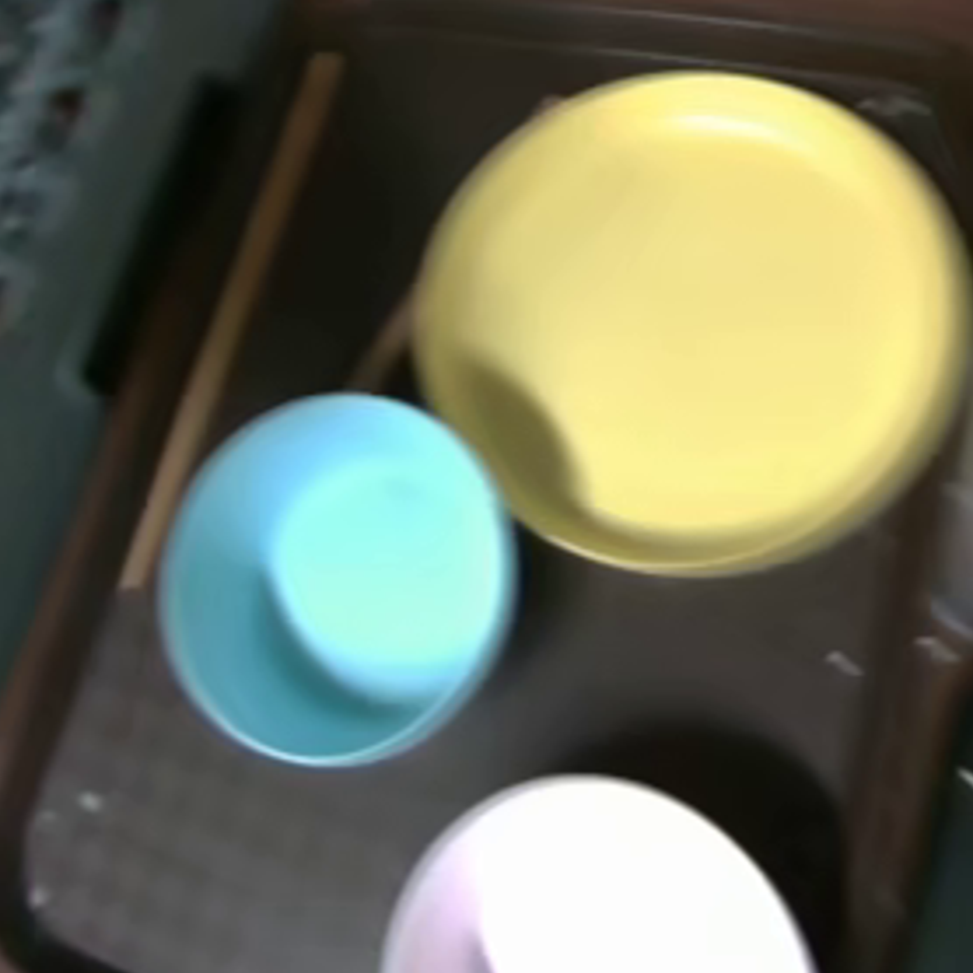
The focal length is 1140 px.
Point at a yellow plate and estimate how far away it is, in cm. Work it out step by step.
Pixel: (698, 295)
Edge pixels: (544, 116), (853, 519)
Apparent size = √((853 − 544)² + (519 − 116)²) = 508 px
Actual size ≈ 18.5 cm
Distance from the camera = focal length × actual size / apparent size = 1140 × 18.5 / 508 = 41.5 cm
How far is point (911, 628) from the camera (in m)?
0.358
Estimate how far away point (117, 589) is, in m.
0.441
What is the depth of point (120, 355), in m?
0.474
